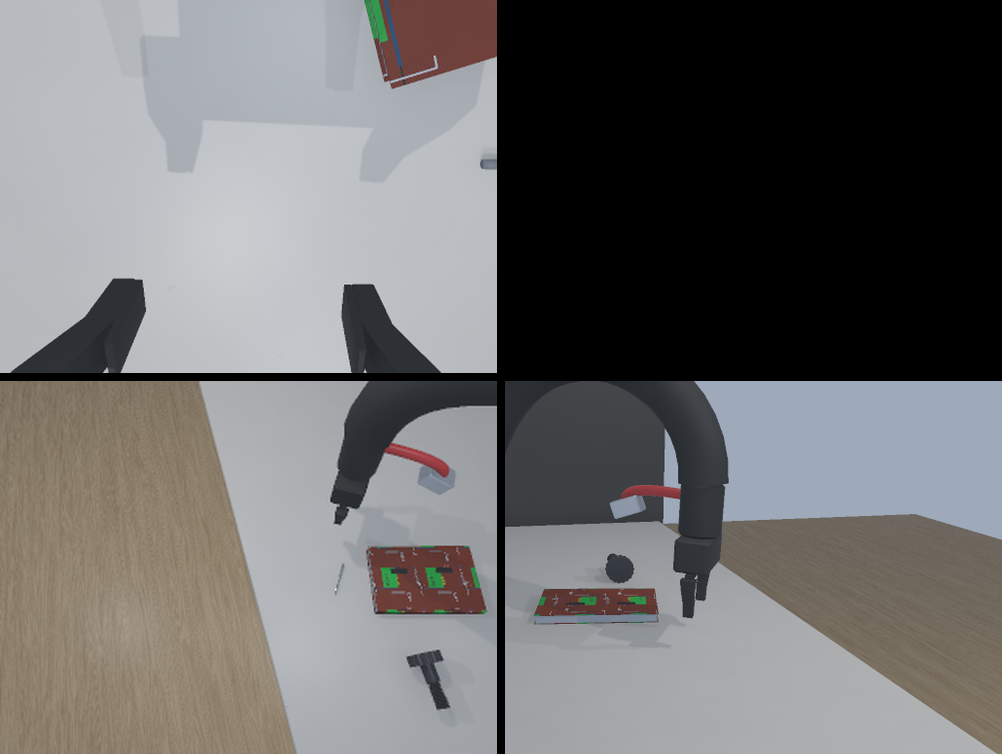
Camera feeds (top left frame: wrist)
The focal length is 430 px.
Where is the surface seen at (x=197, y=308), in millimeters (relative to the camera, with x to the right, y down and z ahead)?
(-24, 58, 210)

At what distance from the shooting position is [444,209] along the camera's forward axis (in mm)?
177

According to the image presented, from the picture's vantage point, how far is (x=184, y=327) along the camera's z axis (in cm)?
21.6

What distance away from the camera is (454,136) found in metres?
0.16

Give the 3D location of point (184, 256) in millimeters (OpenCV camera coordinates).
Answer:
(-29, 31, 199)

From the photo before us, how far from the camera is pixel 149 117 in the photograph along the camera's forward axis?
17.3 centimetres

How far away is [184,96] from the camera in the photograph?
0.17 m

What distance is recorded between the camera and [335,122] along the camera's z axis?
0.17 metres

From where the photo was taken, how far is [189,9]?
0.15 metres

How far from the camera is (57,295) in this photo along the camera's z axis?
0.21m

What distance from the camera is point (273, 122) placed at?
6.63 inches

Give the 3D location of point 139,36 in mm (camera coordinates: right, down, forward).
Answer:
(-41, -56, 160)
